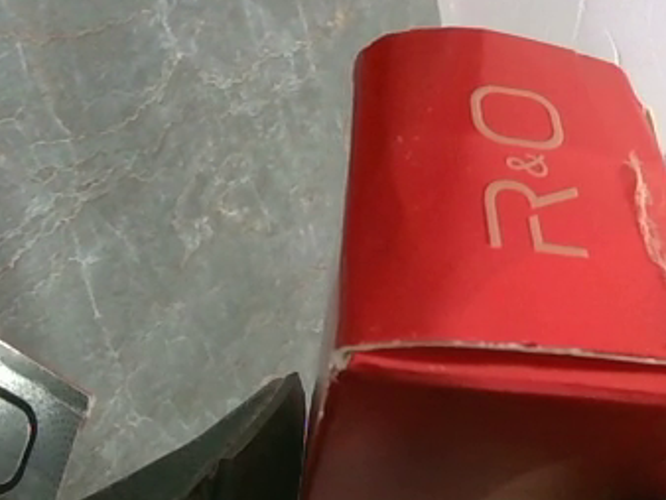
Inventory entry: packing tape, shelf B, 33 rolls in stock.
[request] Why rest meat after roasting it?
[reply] Resting helps the meat keep its juices when it is cut.
[request] Which has the larger depth value, the red box located at (x=525, y=215) or the surface at (x=16, y=471)?
[reply] the surface at (x=16, y=471)
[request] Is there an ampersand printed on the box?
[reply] Yes, there is an ampersand printed on the box.
[request] Estimate the depth separation of the surface at (x=605, y=44) relative to the surface at (x=62, y=99). Use cm. A rough figure will do. Don't use digits.
[reply] forty-six centimetres
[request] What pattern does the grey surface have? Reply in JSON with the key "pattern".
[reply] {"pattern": "marble-like veins"}
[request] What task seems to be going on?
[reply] Handling a box
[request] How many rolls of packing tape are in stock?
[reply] There are 33 rolls of packing tape in stock.
